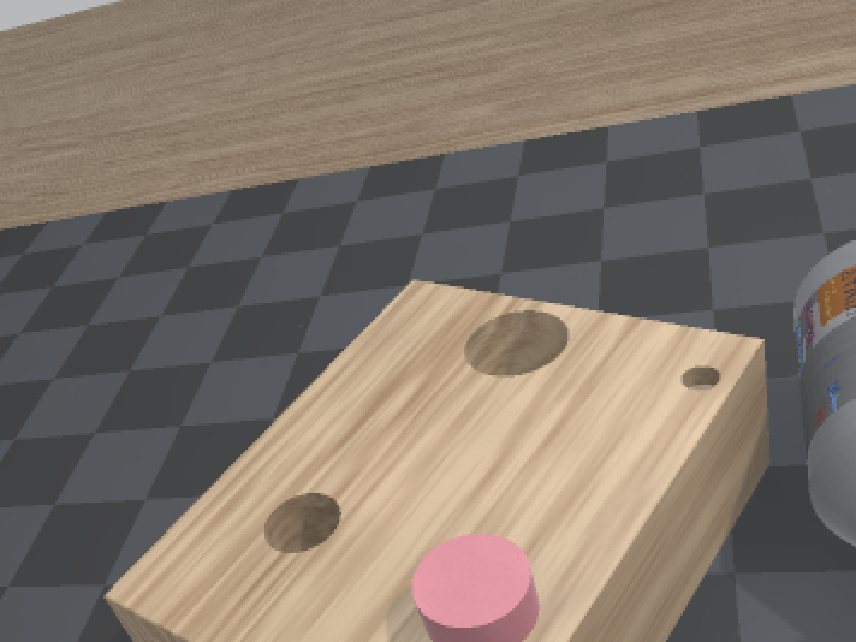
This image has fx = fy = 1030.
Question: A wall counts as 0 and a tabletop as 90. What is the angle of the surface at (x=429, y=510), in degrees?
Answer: 90°.

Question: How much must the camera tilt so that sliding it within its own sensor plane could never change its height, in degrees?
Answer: 56°.

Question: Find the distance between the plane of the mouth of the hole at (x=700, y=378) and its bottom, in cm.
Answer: 0.8 cm.

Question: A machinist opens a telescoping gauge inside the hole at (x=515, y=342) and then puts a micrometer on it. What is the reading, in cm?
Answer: 4.1 cm.

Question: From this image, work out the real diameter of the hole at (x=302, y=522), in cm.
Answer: 2.8 cm.

